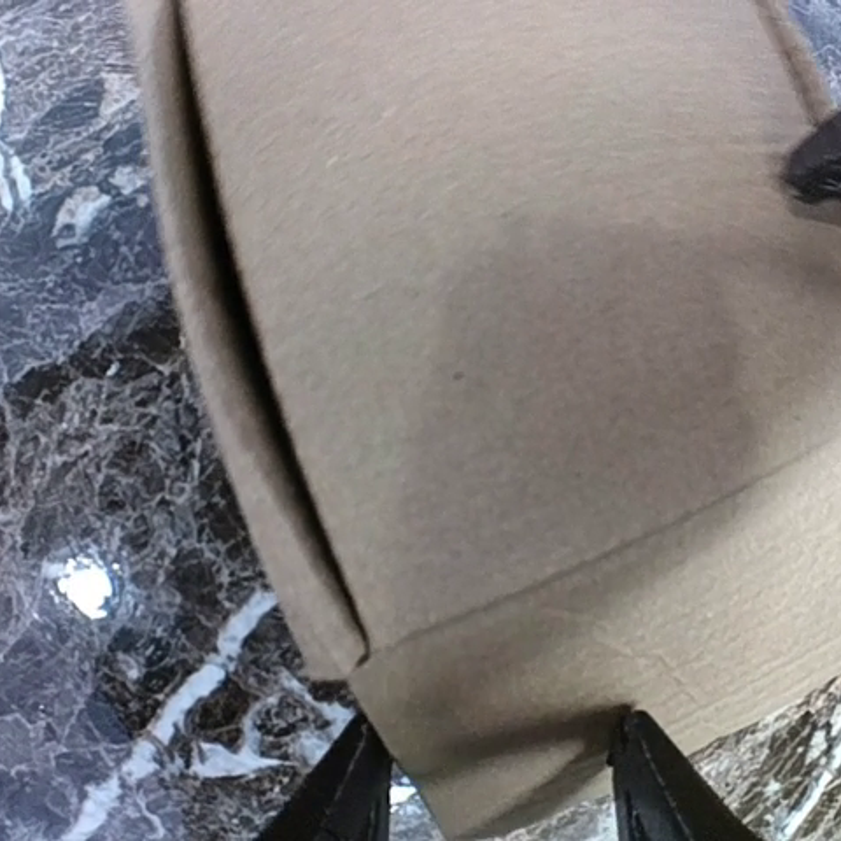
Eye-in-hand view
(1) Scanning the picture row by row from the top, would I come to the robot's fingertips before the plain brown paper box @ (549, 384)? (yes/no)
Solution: No
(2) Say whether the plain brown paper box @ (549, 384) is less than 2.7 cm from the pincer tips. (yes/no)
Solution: No
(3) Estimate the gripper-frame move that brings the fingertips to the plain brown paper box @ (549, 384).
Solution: Right 0.4 cm; up 6.1 cm; forward 0.8 cm
